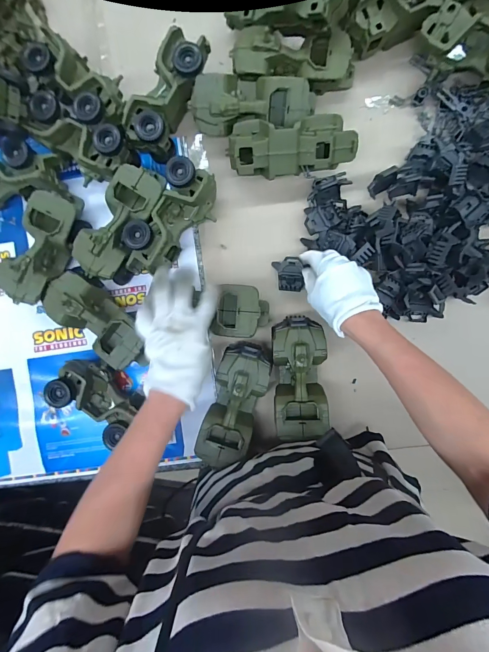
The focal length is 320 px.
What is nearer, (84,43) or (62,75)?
(62,75)

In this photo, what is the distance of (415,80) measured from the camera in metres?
0.52

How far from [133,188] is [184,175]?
0.268ft

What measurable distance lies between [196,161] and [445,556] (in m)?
0.58

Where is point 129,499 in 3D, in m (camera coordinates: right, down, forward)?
(-0.120, 0.182, 0.340)

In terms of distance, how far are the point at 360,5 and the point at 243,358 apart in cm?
53.2

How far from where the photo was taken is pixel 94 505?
0.33 m

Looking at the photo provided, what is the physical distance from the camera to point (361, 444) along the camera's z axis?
479 millimetres

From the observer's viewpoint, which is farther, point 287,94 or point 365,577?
point 287,94

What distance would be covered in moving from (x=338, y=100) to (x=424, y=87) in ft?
0.43

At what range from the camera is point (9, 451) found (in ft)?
1.88

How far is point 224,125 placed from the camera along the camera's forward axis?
0.51 meters

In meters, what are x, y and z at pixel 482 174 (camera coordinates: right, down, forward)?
(0.366, -0.233, 0.499)

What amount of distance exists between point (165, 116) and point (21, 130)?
0.707 feet

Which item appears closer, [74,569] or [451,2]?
[74,569]

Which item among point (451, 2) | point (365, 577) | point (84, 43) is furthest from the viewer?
point (84, 43)

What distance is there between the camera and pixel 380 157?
0.53 metres

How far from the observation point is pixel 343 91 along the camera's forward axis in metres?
0.53

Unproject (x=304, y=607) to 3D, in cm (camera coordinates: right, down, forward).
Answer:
(3.4, 15.8, 18.2)

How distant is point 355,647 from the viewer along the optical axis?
0.17m

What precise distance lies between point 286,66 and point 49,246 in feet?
1.55

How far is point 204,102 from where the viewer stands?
482 millimetres

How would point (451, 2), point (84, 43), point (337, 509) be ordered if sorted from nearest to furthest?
point (337, 509) → point (451, 2) → point (84, 43)
